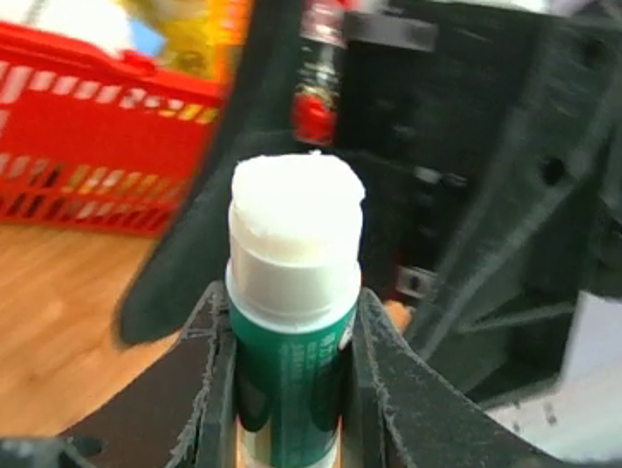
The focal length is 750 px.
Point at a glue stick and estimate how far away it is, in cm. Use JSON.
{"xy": [296, 219], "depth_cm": 8.9}
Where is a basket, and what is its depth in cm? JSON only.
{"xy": [28, 129], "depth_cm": 52.6}
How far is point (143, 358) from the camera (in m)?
0.645
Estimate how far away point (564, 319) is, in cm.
20.6
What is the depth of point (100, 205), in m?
0.649
